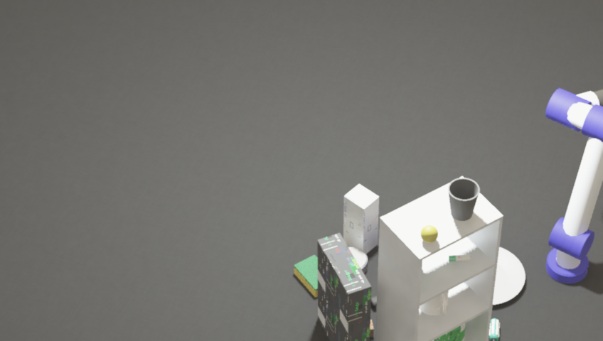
1. camera to the box at (342, 292) distance pls
(Unit: feet) Use a full sentence.
Looking through the camera, the box at (342, 292) is about 12.3 feet away.
2. Range to the battery at (459, 258) in feet? Use a full sentence.
The battery at (459, 258) appears at a camera distance of 12.2 feet.
3. Is the cup at (463, 198) more in the foreground than the spot at pixel (429, 155)? Return a boolean.
true
4. what's the real distance the spot at pixel (415, 276) to the cup at (463, 198)
(Unit: feet) Use a full sentence.
The spot at pixel (415, 276) and the cup at (463, 198) are 0.7 feet apart.
5. Calculate the distance from the battery at (459, 258) to the ball at (429, 234). (Unit: feet) Use a full sentence.
The battery at (459, 258) and the ball at (429, 234) sit about 0.7 feet from each other.
6. Taking 26 feet as the threshold, is the ball at (429, 234) beyond it from the camera? Return a boolean.
false
7. Which sits in front relative to the camera, the spot at pixel (102, 140) or the spot at pixel (415, 276)? Use a full sentence.
Of the spot at pixel (102, 140) and the spot at pixel (415, 276), nearest the camera position is the spot at pixel (415, 276).
